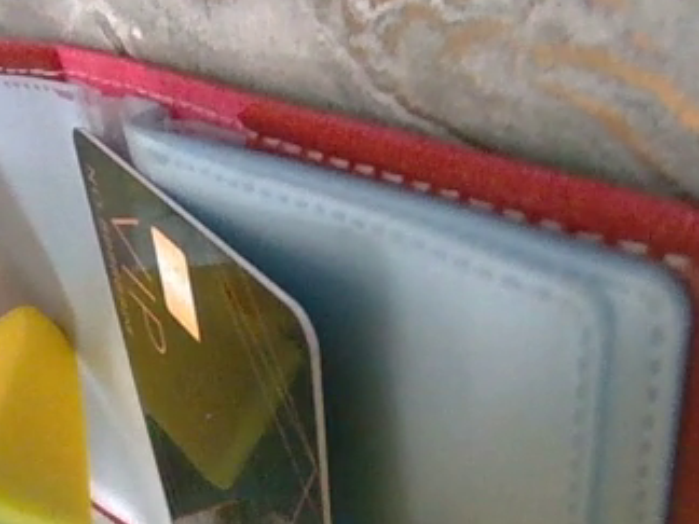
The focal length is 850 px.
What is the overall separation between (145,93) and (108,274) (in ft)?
0.088

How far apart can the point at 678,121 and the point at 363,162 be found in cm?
2.5

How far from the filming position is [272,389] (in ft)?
0.270

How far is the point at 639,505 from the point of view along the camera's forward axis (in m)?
0.060

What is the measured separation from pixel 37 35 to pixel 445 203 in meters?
0.077

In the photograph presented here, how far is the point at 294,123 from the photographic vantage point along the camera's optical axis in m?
0.075

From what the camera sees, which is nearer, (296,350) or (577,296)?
(577,296)

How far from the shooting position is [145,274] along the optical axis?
0.100 metres

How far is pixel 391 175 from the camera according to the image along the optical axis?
0.068 meters

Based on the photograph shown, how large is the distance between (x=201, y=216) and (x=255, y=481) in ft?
0.103

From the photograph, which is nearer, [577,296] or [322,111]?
[577,296]

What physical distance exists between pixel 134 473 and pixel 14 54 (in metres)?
0.072

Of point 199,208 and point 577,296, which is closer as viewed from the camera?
point 577,296

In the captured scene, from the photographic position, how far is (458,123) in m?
0.067

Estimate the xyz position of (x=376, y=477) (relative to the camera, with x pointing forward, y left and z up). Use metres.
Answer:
(0.082, -0.003, -0.021)

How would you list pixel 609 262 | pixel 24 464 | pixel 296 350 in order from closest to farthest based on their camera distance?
pixel 609 262 → pixel 296 350 → pixel 24 464

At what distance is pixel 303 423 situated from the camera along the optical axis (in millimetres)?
79

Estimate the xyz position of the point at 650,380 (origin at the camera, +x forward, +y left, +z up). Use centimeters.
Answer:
(5.5, -2.0, -0.8)

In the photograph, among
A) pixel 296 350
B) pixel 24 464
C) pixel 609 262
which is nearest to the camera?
pixel 609 262

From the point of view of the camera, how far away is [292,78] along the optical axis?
80mm

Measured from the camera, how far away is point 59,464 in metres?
0.135

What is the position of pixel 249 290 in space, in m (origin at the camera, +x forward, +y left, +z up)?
(0.079, 0.009, -0.003)
